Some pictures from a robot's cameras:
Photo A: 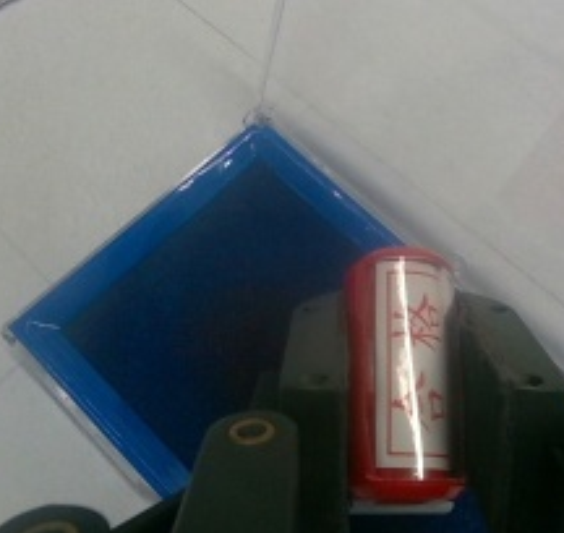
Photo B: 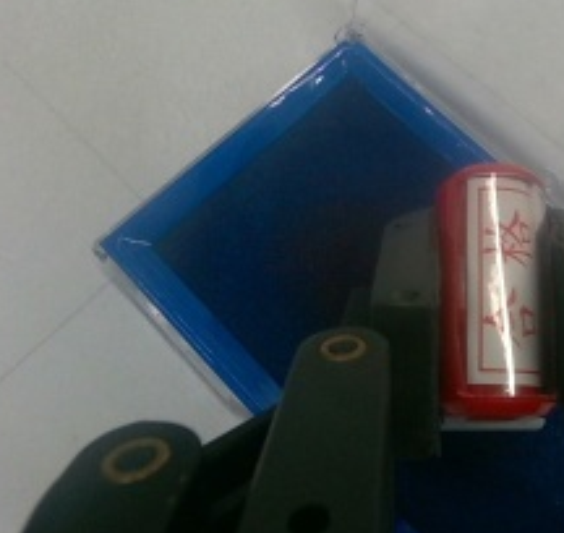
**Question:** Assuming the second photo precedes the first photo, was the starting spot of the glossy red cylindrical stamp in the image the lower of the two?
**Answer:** no

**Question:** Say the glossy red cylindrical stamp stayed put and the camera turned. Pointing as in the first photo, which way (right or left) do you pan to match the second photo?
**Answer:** left

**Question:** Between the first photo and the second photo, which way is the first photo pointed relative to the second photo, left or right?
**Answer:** right

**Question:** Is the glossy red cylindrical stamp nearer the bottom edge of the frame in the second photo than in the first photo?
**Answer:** no

